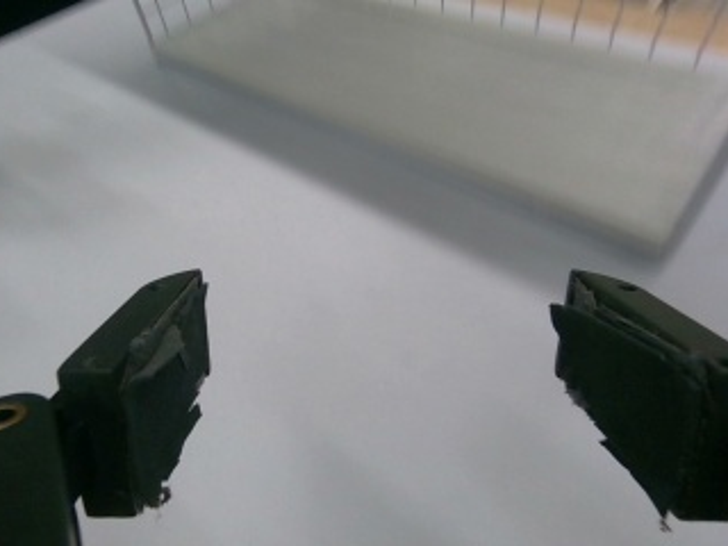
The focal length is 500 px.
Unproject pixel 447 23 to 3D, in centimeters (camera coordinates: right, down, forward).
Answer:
(6.2, -18.7, 37.3)

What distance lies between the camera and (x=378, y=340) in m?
0.208

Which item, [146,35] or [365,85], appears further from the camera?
[146,35]

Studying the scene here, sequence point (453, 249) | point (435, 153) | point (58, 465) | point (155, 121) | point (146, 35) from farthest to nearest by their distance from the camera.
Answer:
point (146, 35)
point (155, 121)
point (435, 153)
point (453, 249)
point (58, 465)

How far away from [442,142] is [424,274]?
0.096m

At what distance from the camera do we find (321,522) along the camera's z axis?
6.58 inches

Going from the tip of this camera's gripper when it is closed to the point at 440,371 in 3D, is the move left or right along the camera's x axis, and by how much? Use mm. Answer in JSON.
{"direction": "right", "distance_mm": 27}

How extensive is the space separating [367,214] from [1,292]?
0.623ft

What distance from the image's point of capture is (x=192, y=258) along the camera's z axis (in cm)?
24.5

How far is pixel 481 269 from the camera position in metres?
0.226

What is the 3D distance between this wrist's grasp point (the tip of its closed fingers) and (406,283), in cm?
11.3

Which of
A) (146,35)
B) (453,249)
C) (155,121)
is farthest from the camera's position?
(146,35)

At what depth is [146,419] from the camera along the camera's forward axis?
7.0 cm

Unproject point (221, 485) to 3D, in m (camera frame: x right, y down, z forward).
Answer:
(-0.052, 0.077, 0.177)

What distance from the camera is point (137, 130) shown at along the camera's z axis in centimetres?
32.1

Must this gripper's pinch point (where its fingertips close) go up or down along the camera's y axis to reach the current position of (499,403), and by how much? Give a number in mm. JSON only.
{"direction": "down", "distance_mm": 43}

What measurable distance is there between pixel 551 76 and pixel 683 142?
0.090 meters

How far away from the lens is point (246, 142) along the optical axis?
0.302 m

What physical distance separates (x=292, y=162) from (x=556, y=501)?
0.211 meters

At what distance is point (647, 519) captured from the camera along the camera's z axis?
162 millimetres

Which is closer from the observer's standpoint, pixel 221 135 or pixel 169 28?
pixel 221 135

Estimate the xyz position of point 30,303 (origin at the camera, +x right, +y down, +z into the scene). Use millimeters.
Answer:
(-164, 15, 234)

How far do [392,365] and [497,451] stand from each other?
0.050 meters

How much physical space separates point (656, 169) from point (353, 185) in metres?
0.154

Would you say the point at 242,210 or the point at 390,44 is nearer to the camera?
the point at 242,210

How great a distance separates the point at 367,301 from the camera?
0.724 feet

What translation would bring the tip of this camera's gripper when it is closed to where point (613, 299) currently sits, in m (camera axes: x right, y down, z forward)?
(0.039, -0.002, -0.027)
